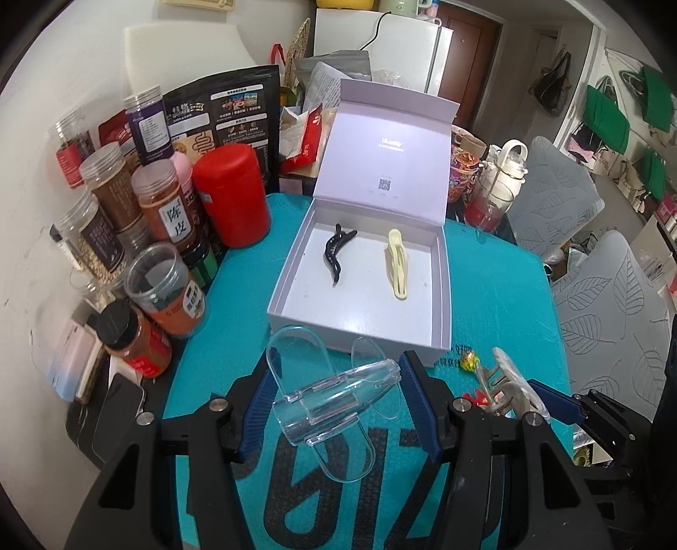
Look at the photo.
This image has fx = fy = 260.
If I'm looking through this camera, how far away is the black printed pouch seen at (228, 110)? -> 12.5 in
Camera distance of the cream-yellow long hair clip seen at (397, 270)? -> 14.9 in
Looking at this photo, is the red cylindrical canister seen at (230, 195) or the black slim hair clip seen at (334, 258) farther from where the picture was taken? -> the black slim hair clip
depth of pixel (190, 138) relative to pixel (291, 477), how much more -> 3.4 in
